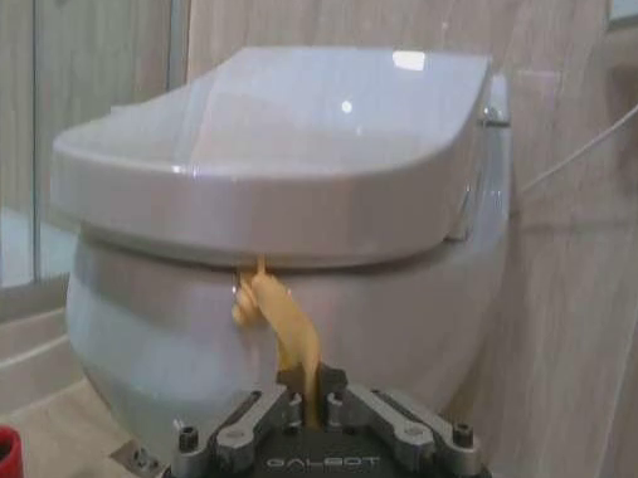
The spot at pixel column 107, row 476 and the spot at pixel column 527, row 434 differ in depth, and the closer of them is the spot at pixel column 107, row 476.
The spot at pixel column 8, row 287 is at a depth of 77.3 cm.
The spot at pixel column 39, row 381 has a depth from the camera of 75.1 cm.
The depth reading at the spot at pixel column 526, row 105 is 78.4 cm.
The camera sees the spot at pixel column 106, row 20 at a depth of 90.9 cm.
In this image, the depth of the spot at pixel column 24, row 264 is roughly 80.7 cm.
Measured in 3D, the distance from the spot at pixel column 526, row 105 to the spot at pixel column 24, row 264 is 101.7 cm.
